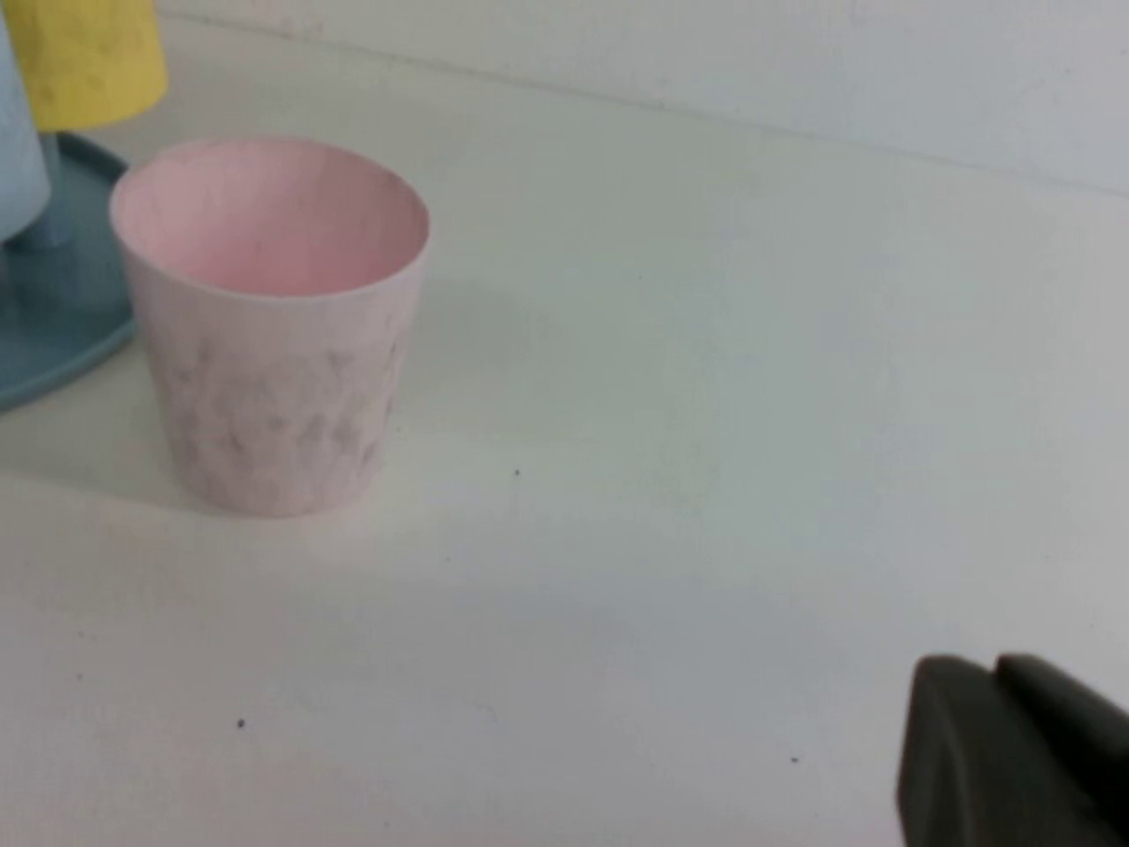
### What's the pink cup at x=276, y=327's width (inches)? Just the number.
2.8

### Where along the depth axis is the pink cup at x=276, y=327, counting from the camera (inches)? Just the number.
10.0

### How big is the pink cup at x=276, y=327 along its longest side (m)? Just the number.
0.106

